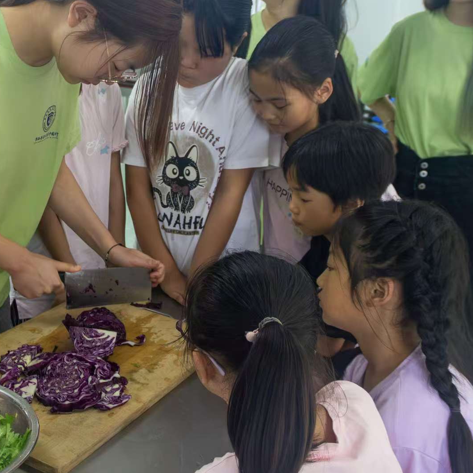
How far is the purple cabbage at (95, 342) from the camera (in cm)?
141.4
